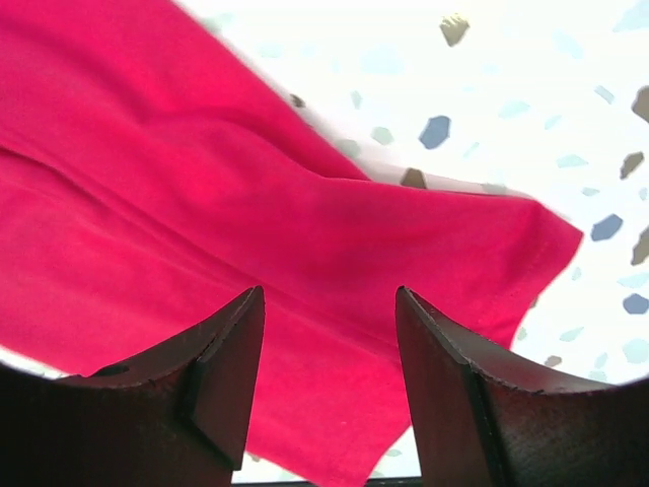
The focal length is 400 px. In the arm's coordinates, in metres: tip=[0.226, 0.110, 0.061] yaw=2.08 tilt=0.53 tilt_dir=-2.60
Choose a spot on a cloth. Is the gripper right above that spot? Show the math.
Cloth: pixel (167, 188)
Going straight down, the gripper lands at: (332, 253)
Gap right in the image ~ -0.075 m
Gap up in the image ~ 0.032 m
Image right, in the arm's axes = (cos(yaw), sin(yaw)) = (cos(2.08), sin(2.08)) = (-0.487, 0.873)
Image up, in the arm's axes = (-sin(yaw), cos(yaw)) = (-0.873, -0.487)
Move = gap right * image right + gap up * image up = -0.075 * (-0.487, 0.873) + 0.032 * (-0.873, -0.487) = (0.009, -0.081) m
Target = tip + move = (0.226, 0.110) + (0.009, -0.081) = (0.235, 0.029) m
Distance to move = sqrt(0.009**2 + (-0.081)**2) = 0.081 m
Lined up (within 0.02 m)? 0.081 >= 0.02, so no
